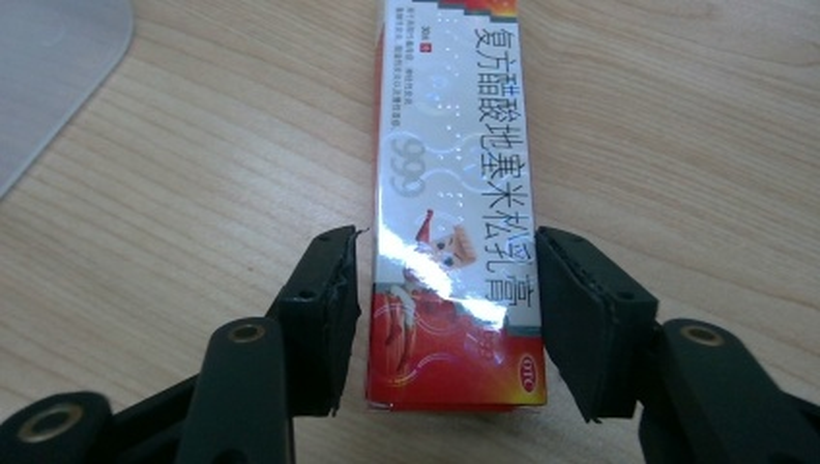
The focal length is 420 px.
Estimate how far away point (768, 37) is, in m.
0.156
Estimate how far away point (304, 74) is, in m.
0.145
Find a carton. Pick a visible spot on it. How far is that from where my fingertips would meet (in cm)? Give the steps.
Where the fingertips would meet: pixel (442, 256), depth ≈ 11.2 cm
Carton: pixel (457, 348), depth ≈ 8.5 cm
Forward = object depth - fingertip depth = 8.5 - 11.2 = -2.7 cm
Right of the fingertips ≈ 0.1 cm
Down from the fingertips ≈ 1.7 cm
Straight-line distance = sqrt(forward^2 + right^2 + down^2) = sqrt((-2.7)^2 + 0.1^2 + 1.7^2) = 3.2 cm
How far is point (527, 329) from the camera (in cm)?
8.7
